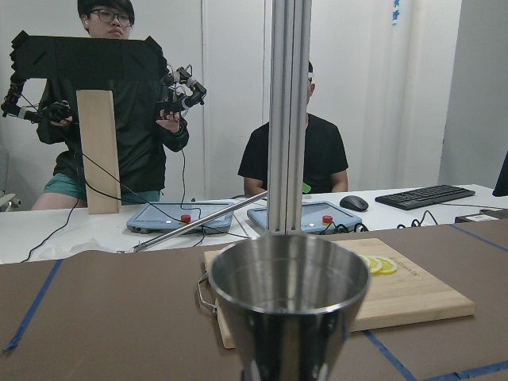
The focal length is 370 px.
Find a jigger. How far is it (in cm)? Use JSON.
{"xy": [290, 291], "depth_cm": 15.3}
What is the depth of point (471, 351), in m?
0.411
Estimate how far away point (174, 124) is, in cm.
131.2
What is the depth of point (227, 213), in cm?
108.5
